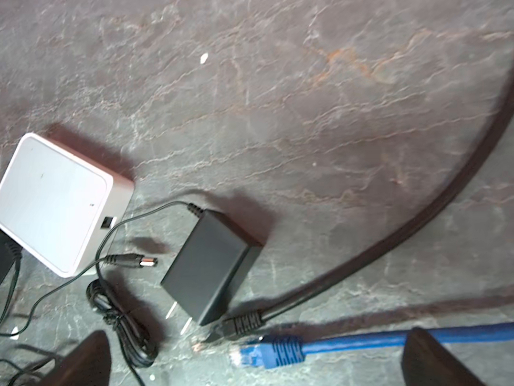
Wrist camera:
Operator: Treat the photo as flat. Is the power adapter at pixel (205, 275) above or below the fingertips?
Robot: above
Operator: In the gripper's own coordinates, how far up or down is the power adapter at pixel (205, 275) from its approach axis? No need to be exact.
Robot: 4 cm down
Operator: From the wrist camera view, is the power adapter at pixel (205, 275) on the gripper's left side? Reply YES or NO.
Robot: YES
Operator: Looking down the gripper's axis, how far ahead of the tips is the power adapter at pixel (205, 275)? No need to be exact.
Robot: 7 cm
